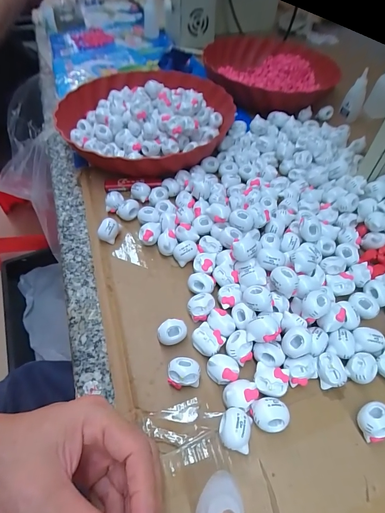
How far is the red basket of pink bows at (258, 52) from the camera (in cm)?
55.5
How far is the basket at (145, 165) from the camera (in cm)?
42.2
